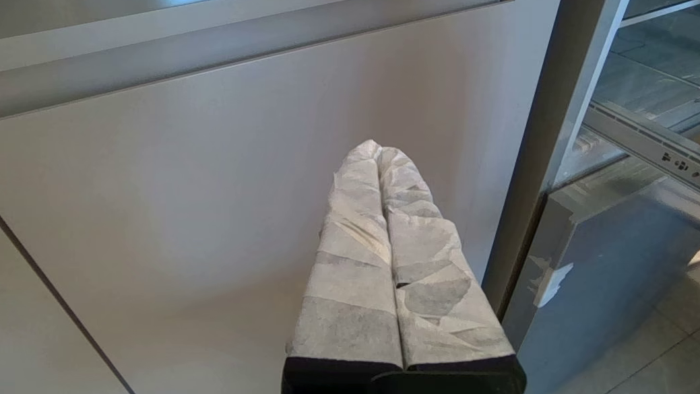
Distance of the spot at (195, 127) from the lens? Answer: Estimated at 319 millimeters.
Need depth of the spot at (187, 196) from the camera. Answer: 349 millimeters from the camera.
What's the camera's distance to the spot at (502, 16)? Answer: I'd say 442 millimeters.
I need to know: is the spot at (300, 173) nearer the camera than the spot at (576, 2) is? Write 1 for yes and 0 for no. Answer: 1
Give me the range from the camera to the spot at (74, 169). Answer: It's 285 millimeters away.
